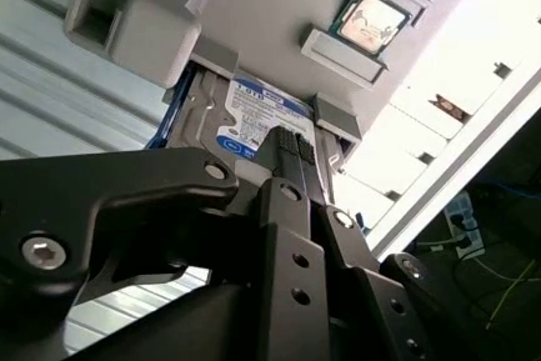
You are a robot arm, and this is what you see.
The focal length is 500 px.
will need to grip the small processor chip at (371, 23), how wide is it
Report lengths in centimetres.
Just about 3.5cm.
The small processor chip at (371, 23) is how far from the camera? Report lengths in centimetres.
Maybe 30.8cm.
